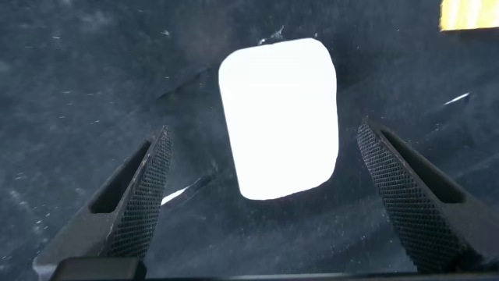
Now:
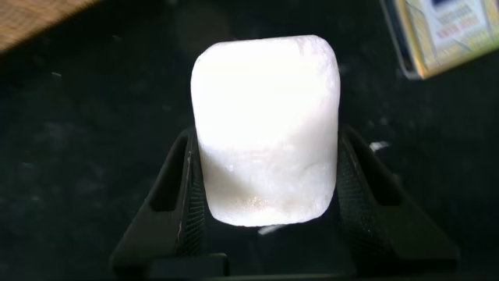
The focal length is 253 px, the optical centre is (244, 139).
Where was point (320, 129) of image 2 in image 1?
moved
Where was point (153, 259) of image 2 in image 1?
on the gripper
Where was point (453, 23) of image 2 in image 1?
out of view
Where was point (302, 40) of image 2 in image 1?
moved
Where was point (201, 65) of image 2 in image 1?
moved
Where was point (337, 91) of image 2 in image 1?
moved
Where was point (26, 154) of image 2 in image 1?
out of view
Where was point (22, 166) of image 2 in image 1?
out of view
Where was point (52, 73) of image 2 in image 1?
out of view
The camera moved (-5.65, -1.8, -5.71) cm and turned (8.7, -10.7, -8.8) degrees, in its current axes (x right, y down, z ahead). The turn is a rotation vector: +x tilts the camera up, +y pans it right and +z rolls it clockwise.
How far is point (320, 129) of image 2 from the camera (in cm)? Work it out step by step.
Match in image 1: it moved, so can't triangulate
Depth ≈ 10.3 cm
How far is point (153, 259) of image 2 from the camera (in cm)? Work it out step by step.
Match in image 1: it moves with the camera, so can't triangulate
Depth ≈ 6.6 cm
